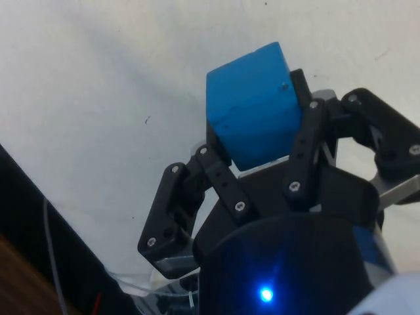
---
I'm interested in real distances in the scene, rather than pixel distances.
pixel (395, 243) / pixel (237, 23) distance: 0.46 m.
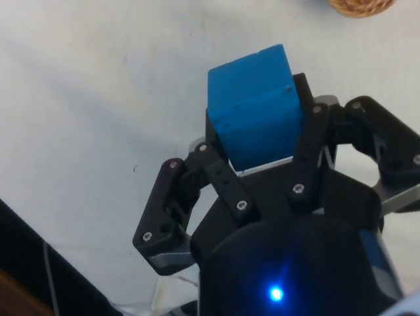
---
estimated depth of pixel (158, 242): 0.15 m.
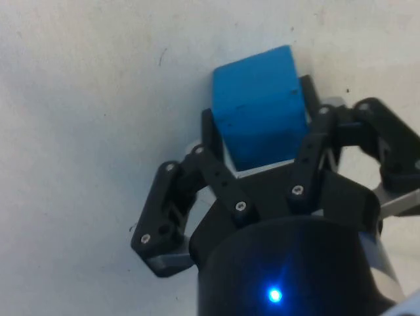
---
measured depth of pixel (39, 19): 0.24 m.
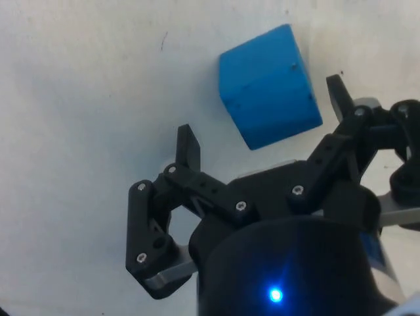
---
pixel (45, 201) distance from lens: 0.38 m.
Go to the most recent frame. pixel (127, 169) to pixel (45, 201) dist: 0.09 m.
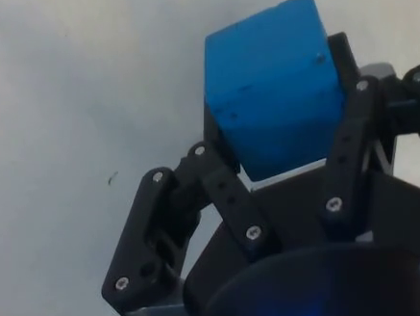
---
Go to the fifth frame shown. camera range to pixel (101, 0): 0.36 m.
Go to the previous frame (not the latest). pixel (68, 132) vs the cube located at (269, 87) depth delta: 0.09 m.
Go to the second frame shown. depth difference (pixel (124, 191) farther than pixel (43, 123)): 0.08 m.
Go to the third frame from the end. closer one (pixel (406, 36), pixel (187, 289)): Pixel (406, 36).
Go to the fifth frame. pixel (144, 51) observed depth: 0.38 m.
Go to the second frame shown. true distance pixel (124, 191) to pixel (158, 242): 0.47 m.
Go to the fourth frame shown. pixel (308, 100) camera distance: 0.23 m.
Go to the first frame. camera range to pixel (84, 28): 0.46 m.
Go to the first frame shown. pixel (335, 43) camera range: 0.45 m.
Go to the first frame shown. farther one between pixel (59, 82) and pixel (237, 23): Pixel (59, 82).
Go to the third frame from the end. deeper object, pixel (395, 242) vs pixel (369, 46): Pixel (395, 242).
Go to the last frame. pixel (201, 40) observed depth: 0.37 m.
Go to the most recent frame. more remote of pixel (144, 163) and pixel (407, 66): Pixel (144, 163).
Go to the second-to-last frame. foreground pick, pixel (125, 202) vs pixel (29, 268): Pixel (125, 202).
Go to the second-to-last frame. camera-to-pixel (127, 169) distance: 0.35 m.
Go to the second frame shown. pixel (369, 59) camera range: 0.44 m.
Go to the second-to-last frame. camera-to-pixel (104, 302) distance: 0.50 m.
